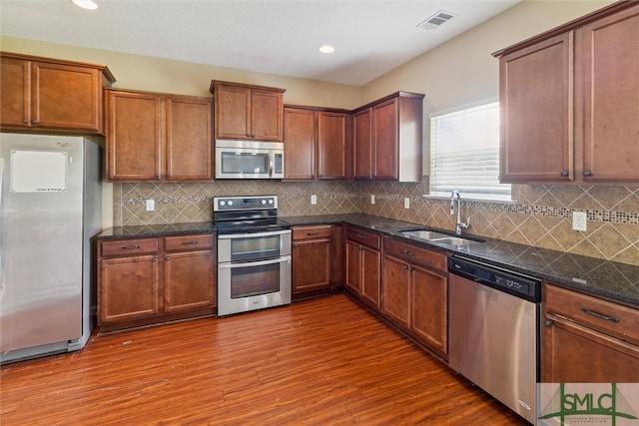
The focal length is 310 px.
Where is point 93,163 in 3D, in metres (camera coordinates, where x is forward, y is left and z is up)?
(2.97, 2.14, 0.47)

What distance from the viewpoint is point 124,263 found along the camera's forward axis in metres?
3.02

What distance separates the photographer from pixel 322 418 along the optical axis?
1930 millimetres

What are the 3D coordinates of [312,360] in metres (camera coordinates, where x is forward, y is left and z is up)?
(2.56, 0.06, -1.21)

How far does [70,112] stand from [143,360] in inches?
92.0

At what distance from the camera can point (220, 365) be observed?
2.50 m

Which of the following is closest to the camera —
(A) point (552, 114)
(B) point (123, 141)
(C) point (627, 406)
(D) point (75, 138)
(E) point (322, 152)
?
(C) point (627, 406)

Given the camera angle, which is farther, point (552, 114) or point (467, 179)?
point (467, 179)

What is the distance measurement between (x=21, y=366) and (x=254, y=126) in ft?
9.87

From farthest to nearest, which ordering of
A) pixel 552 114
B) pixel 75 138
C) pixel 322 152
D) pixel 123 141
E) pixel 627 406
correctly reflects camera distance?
pixel 322 152 → pixel 123 141 → pixel 75 138 → pixel 552 114 → pixel 627 406

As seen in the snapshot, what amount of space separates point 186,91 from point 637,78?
394 centimetres

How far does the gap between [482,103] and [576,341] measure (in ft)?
6.65

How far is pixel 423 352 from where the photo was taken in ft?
8.78

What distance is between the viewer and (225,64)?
382 centimetres

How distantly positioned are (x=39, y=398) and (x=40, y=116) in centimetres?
231

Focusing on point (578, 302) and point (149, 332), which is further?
point (149, 332)

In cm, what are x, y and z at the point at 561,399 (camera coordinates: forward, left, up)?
(168, -130, -100)

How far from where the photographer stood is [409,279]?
2.79m

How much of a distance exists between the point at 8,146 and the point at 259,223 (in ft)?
7.32

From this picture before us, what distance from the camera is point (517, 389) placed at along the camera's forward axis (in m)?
1.88

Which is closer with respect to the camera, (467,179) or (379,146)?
(467,179)

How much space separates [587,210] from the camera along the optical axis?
2105mm

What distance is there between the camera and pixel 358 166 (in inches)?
164
